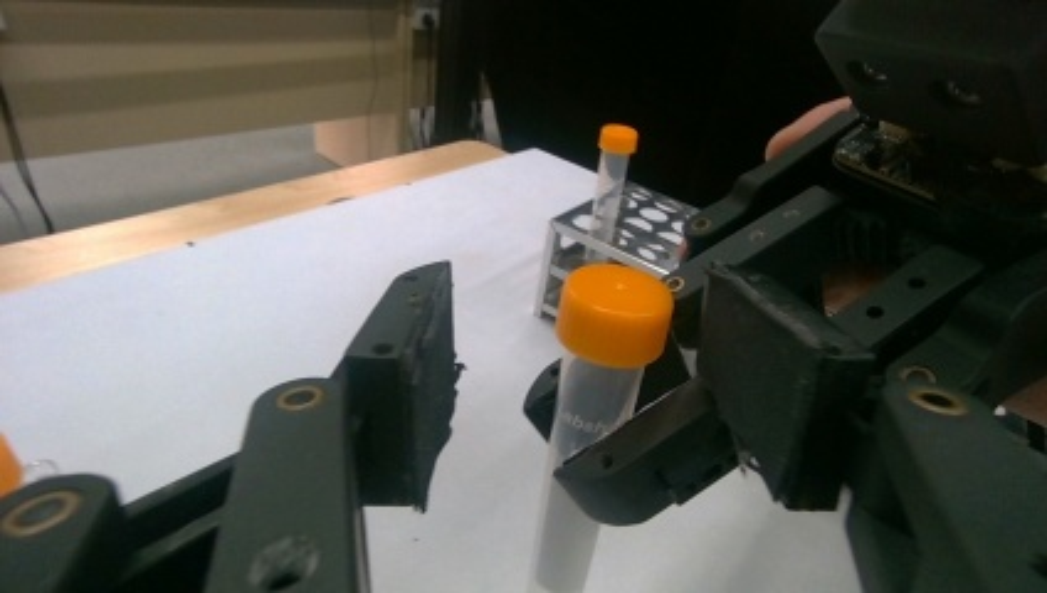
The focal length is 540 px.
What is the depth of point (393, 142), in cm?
184.4
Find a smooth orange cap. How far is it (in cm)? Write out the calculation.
Location: (616, 302)
Edges: (559, 305), (668, 326)
Apparent size = √((668 - 559)² + (326 - 305)²) = 111 px
True size ≈ 2.0 cm
Distance = focal length · true size / apparent size = 540 · 2.0 / 111 = 9.7 cm
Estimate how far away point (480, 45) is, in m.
1.471
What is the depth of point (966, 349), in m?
0.093
